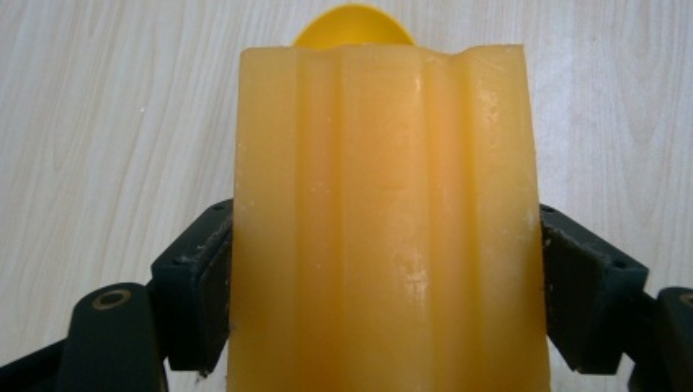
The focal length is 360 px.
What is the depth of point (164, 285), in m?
0.064
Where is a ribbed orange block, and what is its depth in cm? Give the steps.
Location: (384, 227)
Edge pixels: (234, 218), (538, 218)
Apparent size = 538 - 234 = 304 px
True size ≈ 6.6 cm
Depth = focal length · true size / apparent size = 360 · 6.6 / 304 = 7.8 cm
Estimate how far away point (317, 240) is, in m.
0.076
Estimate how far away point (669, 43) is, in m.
0.197
